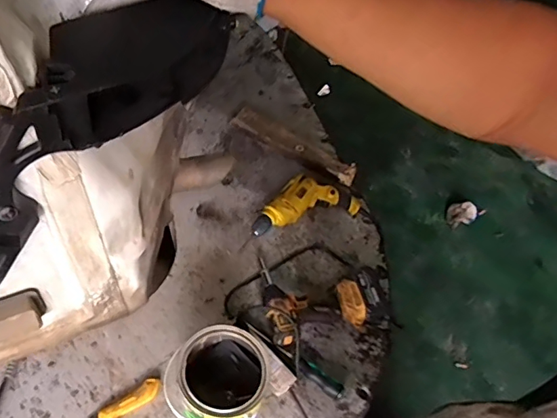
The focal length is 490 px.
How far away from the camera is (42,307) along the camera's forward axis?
0.488 meters

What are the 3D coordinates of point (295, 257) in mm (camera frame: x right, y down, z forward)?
(35, 114, 1164)

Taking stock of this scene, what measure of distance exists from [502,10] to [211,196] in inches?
36.40

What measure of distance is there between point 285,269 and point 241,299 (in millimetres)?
126

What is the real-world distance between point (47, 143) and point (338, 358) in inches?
33.32

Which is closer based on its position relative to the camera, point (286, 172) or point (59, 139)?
point (59, 139)

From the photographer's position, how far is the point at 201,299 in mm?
1059

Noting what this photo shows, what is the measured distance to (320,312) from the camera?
1.028 meters

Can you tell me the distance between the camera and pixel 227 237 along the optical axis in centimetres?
116.1

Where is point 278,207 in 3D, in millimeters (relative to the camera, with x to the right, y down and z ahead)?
(-4, -3, 1167)

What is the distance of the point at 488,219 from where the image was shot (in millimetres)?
1948

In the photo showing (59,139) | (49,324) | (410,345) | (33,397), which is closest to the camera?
(59,139)

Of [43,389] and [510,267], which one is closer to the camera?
[43,389]

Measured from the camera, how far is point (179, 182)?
0.848m

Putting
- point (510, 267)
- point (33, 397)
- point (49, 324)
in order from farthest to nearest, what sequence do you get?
point (510, 267), point (33, 397), point (49, 324)

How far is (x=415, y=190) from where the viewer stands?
2.056 meters

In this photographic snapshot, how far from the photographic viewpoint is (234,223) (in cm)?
118.9

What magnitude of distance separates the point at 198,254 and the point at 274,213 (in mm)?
203

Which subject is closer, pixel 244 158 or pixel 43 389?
pixel 43 389

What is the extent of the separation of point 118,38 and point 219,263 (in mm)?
792

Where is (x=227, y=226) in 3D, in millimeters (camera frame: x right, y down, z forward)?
(-127, 43, 1185)

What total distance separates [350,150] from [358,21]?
5.604 feet

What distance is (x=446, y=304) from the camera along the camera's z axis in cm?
172.5
